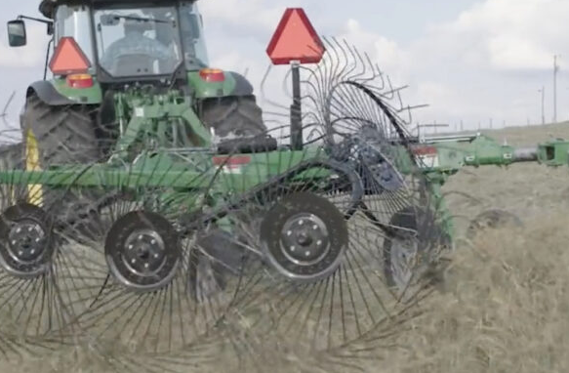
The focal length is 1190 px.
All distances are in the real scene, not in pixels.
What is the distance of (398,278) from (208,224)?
83 centimetres

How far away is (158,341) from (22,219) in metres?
0.94

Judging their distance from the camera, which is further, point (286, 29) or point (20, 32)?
point (20, 32)

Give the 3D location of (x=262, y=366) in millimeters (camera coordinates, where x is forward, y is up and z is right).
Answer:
(4768, -723, -90)

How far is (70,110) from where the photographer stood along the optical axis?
751 cm

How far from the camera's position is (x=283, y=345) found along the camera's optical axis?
4.77 m

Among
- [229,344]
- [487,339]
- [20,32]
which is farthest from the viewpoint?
[20,32]

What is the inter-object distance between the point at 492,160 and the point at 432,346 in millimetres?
1641

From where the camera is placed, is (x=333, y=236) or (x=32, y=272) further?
(x=32, y=272)

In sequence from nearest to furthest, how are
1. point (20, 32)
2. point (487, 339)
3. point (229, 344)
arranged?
point (487, 339)
point (229, 344)
point (20, 32)

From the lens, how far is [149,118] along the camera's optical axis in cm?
712

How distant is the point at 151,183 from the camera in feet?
17.0

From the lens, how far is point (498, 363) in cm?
397

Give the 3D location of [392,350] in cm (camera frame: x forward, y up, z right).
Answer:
(445, -61, 41)

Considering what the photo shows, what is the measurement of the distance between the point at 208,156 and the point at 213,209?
2.08 feet

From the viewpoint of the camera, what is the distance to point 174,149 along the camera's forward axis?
569cm

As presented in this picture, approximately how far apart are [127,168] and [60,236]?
0.44 m

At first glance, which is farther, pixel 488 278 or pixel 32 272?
pixel 32 272

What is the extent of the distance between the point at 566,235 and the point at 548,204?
4818 mm

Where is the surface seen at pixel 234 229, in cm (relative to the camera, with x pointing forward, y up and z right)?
(485, -18, -20)

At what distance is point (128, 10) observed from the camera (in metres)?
8.30

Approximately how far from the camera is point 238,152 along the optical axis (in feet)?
17.2

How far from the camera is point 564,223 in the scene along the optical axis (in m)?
4.61
